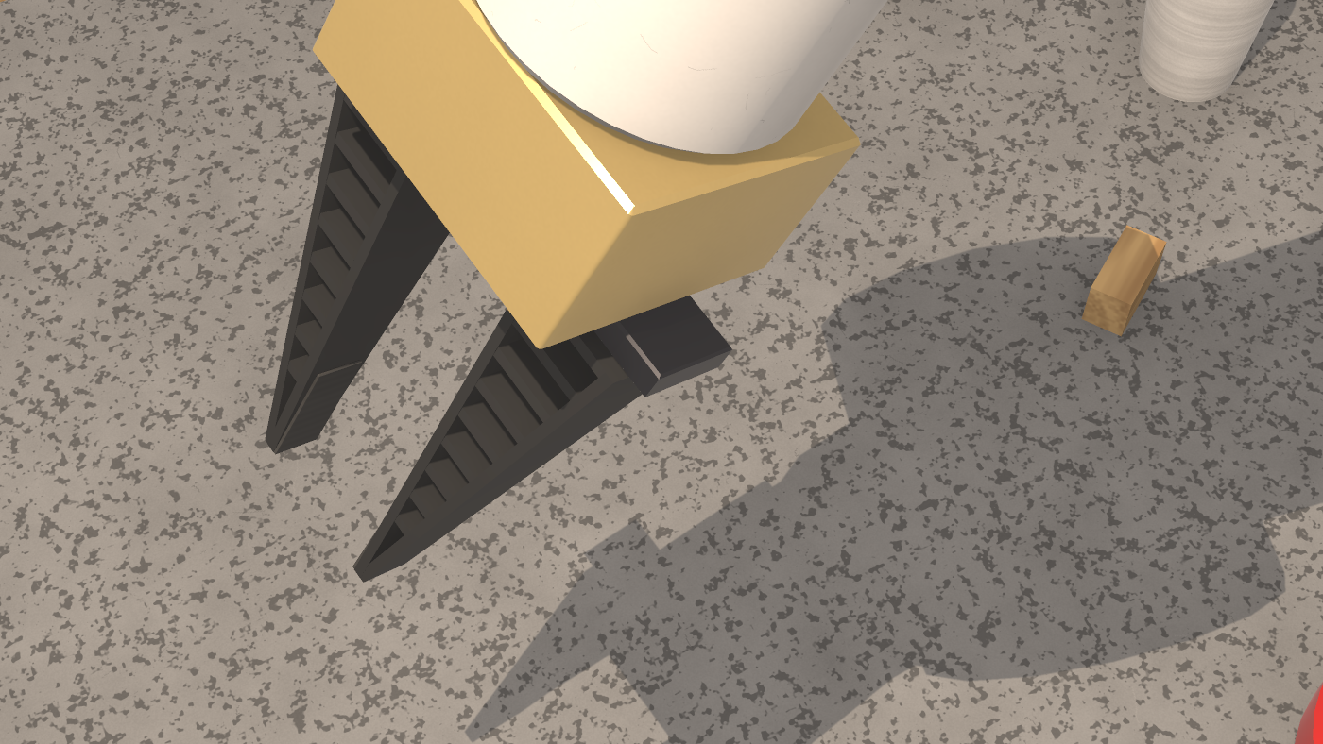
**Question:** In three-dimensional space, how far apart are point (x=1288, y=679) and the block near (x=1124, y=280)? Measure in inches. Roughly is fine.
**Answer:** 7

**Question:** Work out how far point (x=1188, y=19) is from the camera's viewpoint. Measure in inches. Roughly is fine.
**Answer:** 34

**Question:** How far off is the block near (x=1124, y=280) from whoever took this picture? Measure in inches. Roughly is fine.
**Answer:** 32

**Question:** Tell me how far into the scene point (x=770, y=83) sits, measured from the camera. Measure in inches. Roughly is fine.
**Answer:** 11

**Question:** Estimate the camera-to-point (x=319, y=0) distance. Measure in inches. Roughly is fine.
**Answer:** 37

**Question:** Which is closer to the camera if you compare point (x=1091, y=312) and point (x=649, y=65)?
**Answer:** point (x=649, y=65)

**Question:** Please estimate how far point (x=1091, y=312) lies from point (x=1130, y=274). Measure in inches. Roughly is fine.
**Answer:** 1

